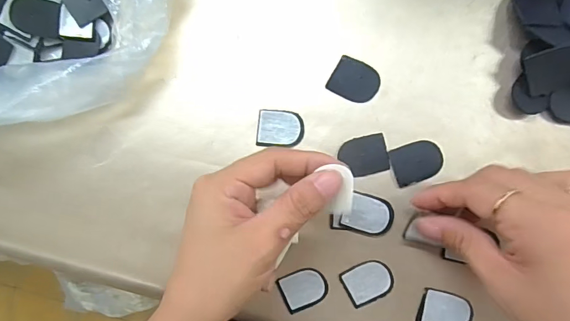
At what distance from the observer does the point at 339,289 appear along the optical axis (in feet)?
0.948

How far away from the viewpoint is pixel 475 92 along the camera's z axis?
29.0cm

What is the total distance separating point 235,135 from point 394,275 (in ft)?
0.507

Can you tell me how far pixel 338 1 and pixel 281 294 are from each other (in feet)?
0.721

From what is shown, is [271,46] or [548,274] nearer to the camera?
[548,274]

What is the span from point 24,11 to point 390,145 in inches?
11.38

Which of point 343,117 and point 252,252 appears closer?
point 252,252

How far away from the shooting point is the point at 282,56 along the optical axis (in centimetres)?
29.5

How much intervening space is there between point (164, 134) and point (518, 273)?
0.786 feet

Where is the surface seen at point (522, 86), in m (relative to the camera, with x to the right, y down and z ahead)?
(0.152, -0.048, 0.277)

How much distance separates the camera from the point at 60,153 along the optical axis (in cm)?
28.7

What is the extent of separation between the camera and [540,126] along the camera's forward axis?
287 millimetres

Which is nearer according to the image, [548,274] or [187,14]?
[548,274]

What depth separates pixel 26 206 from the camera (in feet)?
0.984

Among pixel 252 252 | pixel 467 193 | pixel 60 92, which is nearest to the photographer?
pixel 252 252

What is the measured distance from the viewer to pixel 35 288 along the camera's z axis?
1.035 metres

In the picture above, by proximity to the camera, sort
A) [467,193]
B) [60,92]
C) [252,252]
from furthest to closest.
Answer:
[60,92]
[467,193]
[252,252]

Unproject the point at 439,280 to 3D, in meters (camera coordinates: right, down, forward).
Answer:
(0.107, 0.085, 0.286)

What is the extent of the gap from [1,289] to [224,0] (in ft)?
3.857

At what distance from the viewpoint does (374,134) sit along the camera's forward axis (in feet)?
0.948

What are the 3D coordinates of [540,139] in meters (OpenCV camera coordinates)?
(0.170, -0.013, 0.288)

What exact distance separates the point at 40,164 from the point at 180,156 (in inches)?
4.49

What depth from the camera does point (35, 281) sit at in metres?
1.029
